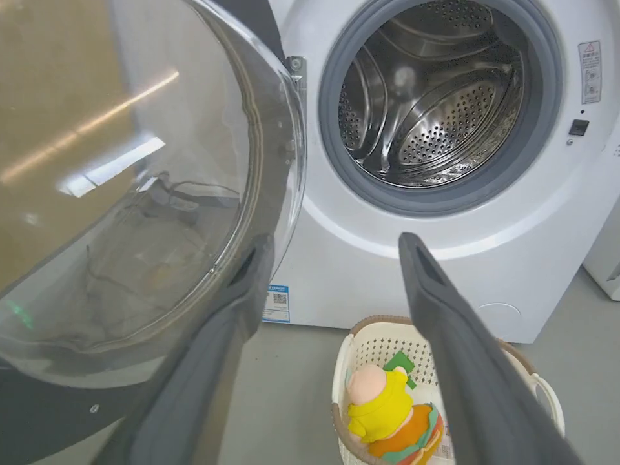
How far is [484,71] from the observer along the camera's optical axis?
0.65 meters

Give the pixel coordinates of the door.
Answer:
(92, 162)

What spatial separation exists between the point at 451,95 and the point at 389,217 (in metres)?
0.40

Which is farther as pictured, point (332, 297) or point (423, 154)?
point (423, 154)

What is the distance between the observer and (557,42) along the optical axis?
0.36 metres

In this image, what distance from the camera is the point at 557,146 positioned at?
0.42 metres

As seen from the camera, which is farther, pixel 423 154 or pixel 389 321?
pixel 423 154

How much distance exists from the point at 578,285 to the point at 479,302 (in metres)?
0.48

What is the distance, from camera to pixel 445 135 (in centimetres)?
74.6

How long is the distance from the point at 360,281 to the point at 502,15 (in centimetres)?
46.5

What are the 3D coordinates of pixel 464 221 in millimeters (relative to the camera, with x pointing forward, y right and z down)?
(515, 261, -19)

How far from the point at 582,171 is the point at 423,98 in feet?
1.37

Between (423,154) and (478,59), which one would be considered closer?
(478,59)

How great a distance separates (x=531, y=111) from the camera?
1.362 ft

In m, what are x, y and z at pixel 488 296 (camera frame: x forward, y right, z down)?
(0.572, 0.339, 0.123)

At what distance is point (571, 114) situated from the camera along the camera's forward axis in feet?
1.30

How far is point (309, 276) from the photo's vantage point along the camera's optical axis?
61.3 centimetres

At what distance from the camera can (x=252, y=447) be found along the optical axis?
0.53m
